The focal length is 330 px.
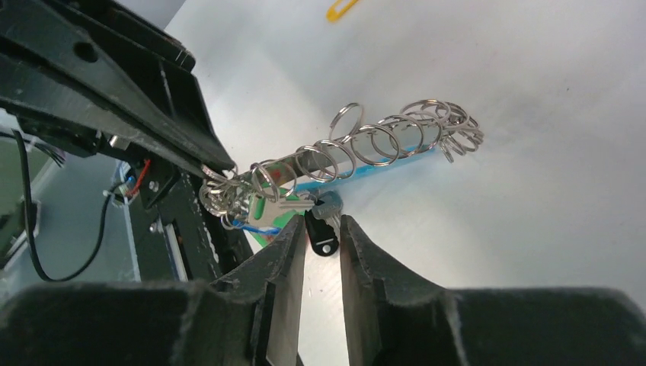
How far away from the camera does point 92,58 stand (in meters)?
0.150

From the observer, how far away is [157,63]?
18.9 centimetres

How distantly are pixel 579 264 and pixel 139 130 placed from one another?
0.240 metres

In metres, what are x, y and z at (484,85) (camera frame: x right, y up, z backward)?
(0.115, 0.071, -0.236)

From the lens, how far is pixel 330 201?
0.269 m

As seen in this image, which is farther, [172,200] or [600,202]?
[172,200]

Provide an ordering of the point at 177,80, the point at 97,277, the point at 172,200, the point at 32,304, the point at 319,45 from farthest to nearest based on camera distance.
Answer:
1. the point at 97,277
2. the point at 172,200
3. the point at 319,45
4. the point at 177,80
5. the point at 32,304

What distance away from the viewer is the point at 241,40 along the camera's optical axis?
0.437 meters

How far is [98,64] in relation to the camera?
0.490 ft

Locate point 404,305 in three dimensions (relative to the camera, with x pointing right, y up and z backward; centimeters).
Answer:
(1.0, -1.6, -4.2)

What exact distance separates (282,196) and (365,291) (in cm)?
11.8

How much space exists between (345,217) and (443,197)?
11.8cm

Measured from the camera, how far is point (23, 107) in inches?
6.83

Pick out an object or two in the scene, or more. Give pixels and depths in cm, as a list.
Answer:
- green-headed key (265, 204): 18.1 cm

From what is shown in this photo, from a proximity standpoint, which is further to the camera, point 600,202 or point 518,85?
point 518,85

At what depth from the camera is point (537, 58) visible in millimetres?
221

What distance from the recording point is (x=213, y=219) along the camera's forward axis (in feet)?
1.221

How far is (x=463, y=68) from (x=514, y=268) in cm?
15.0
